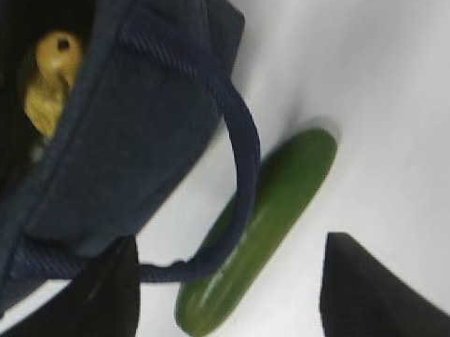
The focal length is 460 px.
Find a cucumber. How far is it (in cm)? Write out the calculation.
Location: (261, 229)
Edges: (188, 333), (322, 128)
Apparent size = √((322 − 188)² + (333 − 128)²) = 245 px
True size ≈ 17.1 cm
Depth = focal length × true size ÷ apparent size = 460 × 17.1 ÷ 245 = 32.1 cm
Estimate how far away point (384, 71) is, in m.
0.342
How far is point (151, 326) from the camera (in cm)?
36.3
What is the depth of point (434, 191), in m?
0.333
